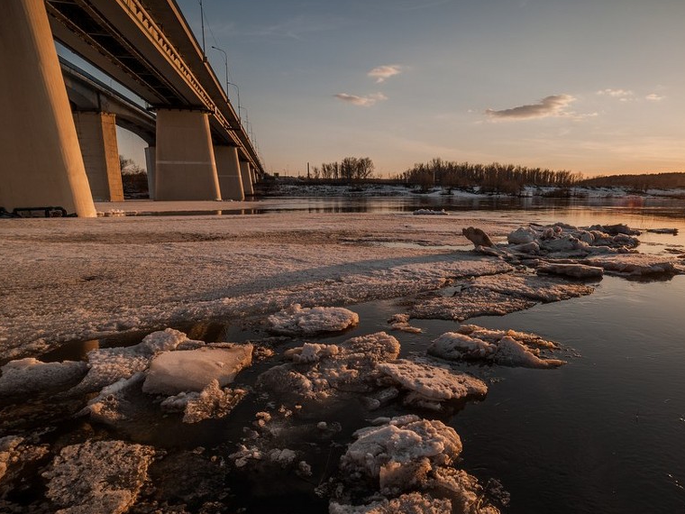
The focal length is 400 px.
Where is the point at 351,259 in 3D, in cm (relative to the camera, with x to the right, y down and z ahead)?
(31, 9, 887)

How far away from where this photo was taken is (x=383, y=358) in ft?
12.3

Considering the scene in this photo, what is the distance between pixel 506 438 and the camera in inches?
95.2

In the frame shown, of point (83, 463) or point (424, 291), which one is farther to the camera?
point (424, 291)

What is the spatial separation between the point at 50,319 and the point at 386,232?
36.3 feet

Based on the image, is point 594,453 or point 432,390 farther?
point 432,390

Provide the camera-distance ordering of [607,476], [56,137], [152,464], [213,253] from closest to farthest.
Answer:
1. [607,476]
2. [152,464]
3. [213,253]
4. [56,137]

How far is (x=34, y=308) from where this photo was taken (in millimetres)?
5531

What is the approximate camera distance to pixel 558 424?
2.53 metres

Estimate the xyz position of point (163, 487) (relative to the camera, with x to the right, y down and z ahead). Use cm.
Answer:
(-95, 127, 227)

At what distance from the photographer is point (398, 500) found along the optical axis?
2.00m

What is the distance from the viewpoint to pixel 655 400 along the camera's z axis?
8.97 ft

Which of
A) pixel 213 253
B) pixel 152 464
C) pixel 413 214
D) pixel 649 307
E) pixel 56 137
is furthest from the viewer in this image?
pixel 413 214

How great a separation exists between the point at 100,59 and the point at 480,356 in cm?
3263

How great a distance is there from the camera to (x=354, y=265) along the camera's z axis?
26.6 ft

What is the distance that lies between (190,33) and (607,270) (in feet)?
91.6

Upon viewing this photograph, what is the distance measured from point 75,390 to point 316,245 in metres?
7.86

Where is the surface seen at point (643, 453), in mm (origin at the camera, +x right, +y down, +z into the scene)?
(1915, 1245, 2162)

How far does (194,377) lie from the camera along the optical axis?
335 centimetres

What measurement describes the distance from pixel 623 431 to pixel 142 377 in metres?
3.72

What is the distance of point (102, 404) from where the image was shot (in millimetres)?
3113

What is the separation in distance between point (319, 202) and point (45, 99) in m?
33.4

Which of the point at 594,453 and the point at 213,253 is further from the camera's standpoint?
the point at 213,253
